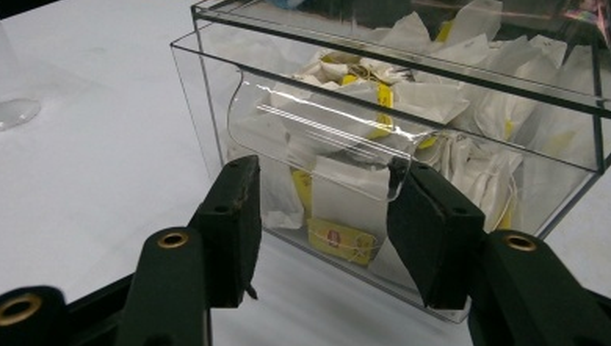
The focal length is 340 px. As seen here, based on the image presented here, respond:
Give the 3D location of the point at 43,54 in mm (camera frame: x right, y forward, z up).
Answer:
(-280, 353, 127)

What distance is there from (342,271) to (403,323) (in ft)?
0.123

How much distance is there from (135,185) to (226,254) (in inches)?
6.96

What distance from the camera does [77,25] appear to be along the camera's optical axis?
1.336ft

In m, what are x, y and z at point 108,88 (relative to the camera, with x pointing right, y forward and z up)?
(-0.180, 0.305, 0.077)

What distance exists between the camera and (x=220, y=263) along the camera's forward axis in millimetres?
71

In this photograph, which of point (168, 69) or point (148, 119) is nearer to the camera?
point (148, 119)

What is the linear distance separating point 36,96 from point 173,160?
16.7cm

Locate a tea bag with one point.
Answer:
(345, 198)

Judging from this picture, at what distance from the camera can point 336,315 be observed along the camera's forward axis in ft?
0.533

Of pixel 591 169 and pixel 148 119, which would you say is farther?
pixel 148 119

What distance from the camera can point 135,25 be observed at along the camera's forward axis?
40.9 cm

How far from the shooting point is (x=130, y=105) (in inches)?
11.24

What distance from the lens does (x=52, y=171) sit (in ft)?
0.749

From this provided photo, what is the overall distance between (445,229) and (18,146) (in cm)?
30.2

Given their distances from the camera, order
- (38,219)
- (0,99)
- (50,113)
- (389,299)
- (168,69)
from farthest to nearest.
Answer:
1. (168,69)
2. (50,113)
3. (0,99)
4. (38,219)
5. (389,299)

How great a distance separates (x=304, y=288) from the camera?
171mm

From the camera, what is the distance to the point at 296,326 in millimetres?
158
